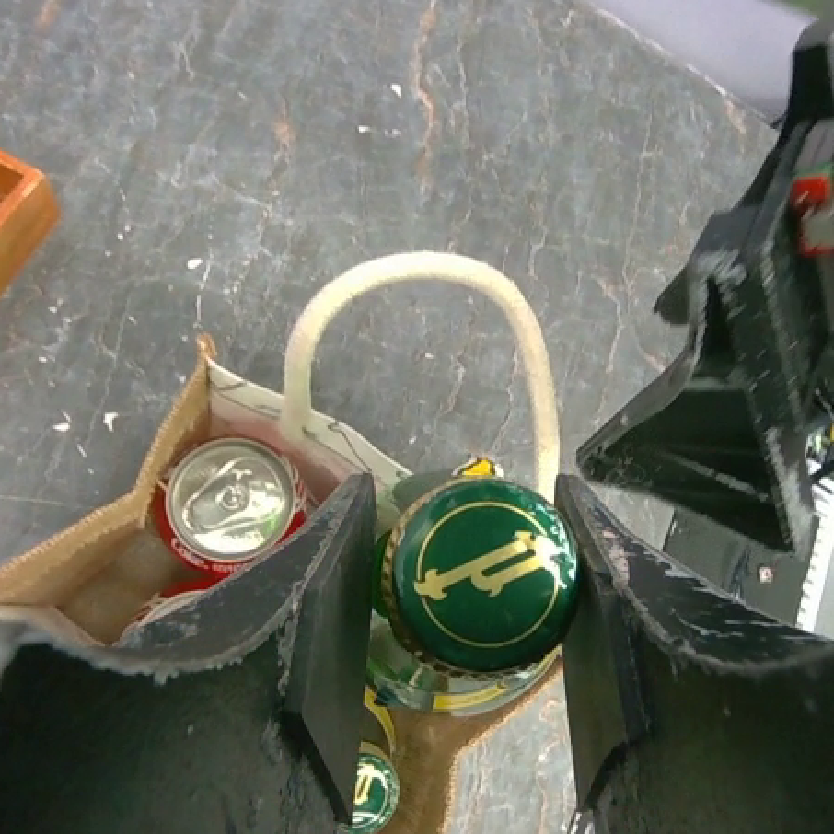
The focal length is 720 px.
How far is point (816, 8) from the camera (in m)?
0.152
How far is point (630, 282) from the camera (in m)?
0.554
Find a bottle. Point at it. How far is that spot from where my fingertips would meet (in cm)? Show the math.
Where the fingertips would meet: at (465, 486), depth ≈ 14.9 cm
Bottle: at (475, 560), depth ≈ 10.2 cm
Ahead = object depth - fingertip depth = 10.2 - 14.9 = -4.7 cm
Right of the fingertips ≈ 0.2 cm
Down from the fingertips ≈ 0.5 cm
Straight-line distance = sqrt(ahead^2 + right^2 + down^2) = sqrt((-4.7)^2 + 0.2^2 + 0.5^2) = 4.7 cm
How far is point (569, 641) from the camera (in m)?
0.070
